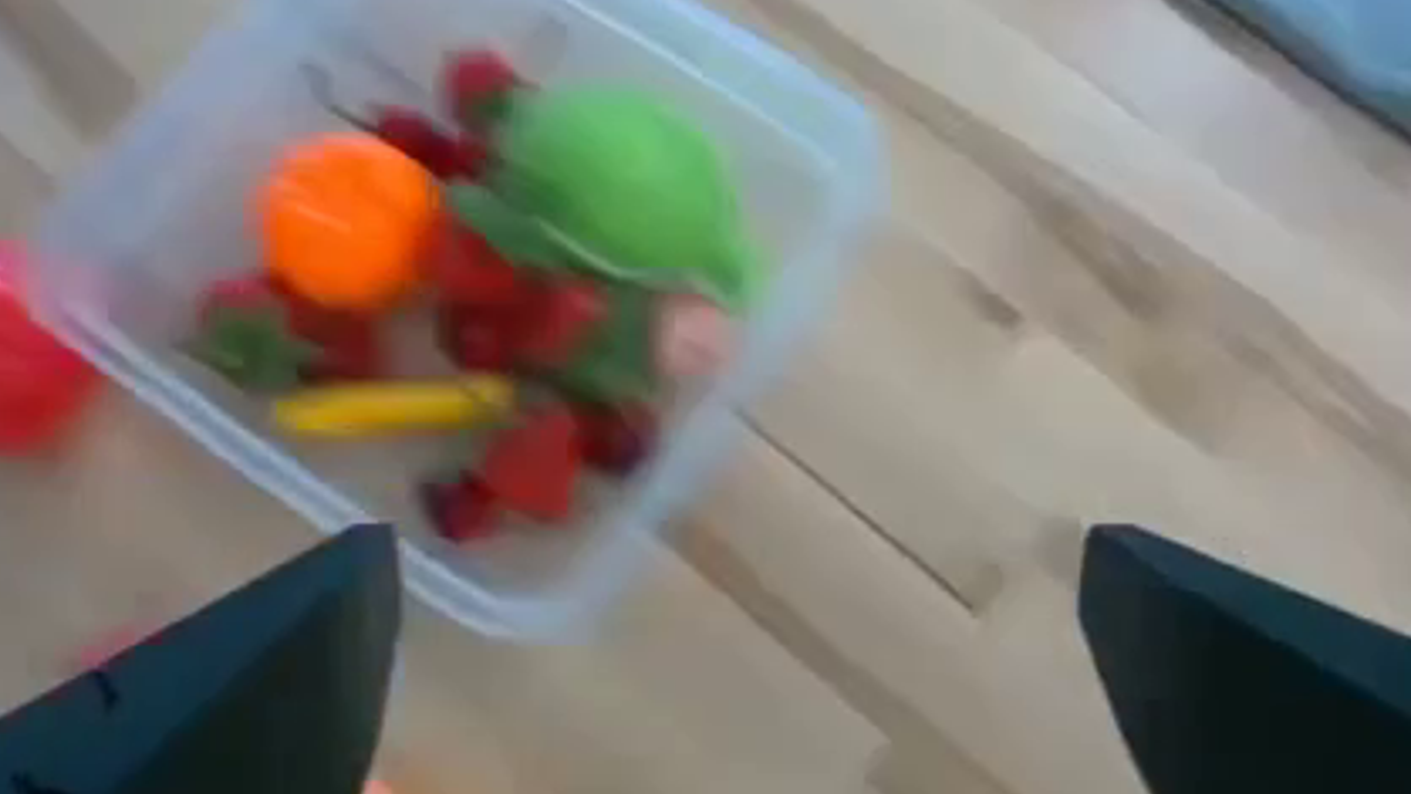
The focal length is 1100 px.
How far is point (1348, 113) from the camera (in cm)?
38.7
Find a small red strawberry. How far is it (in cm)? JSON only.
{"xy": [460, 508], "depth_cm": 30.3}
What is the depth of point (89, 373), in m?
0.304
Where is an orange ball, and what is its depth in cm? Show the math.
Pixel: (349, 201)
Edge pixels: (268, 180), (422, 257)
Size in pixels = √((422 − 268)² + (257 − 180)²) = 172 px
Actual size ≈ 4.9 cm
Distance from the camera = focal length × actual size / size in pixels = 1100 × 4.9 / 172 = 31.3 cm
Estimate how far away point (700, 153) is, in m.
0.316
